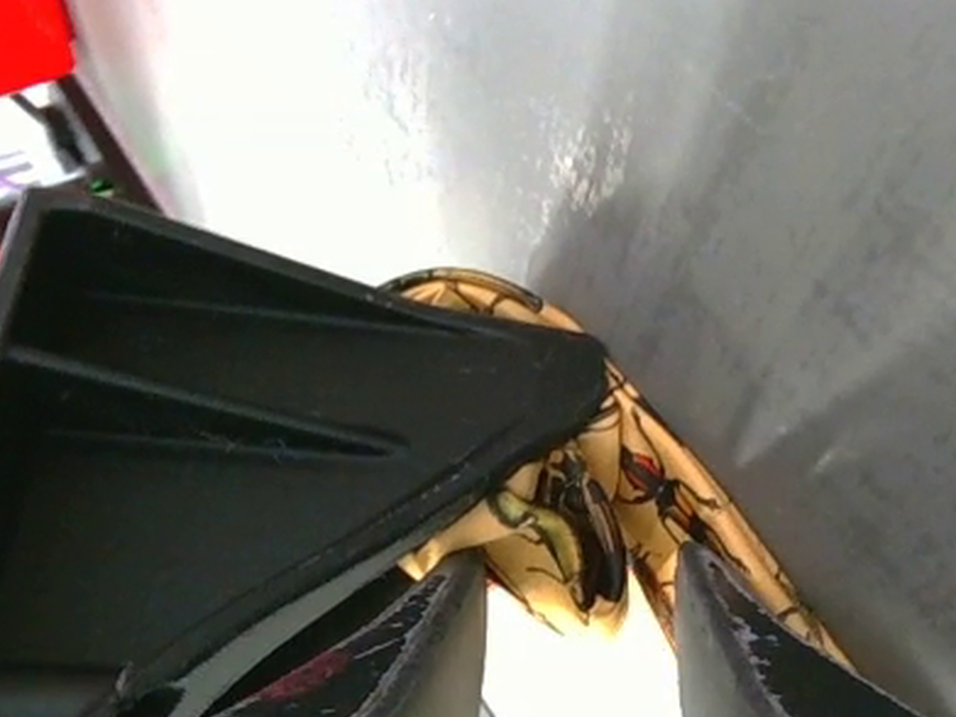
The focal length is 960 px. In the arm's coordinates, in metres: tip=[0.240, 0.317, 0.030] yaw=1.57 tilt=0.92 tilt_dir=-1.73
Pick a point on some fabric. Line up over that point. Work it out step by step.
Fabric: pixel (607, 510)
Going straight down, the gripper lands at: (579, 563)
Gap right in the picture ≈ 0.001 m
Gap up in the picture ≈ 0.010 m
Picture right, in the arm's axes = (cos(yaw), sin(yaw)) = (cos(1.57), sin(1.57)) = (0.001, 1.000)
Picture up, in the arm's axes = (-sin(yaw), cos(yaw)) = (-1.000, 0.001)
Move = gap right * picture right + gap up * picture up = 0.001 * (0.001, 1.000) + 0.010 * (-1.000, 0.001) = (-0.010, 0.001) m
Target = tip + move = (0.240, 0.317) + (-0.010, 0.001) = (0.230, 0.318) m
Distance to move = sqrt((-0.010)^2 + 0.001^2) = 0.010 m
Lined up before the move (within 0.02 m)? 0.010 < 0.02, so yes
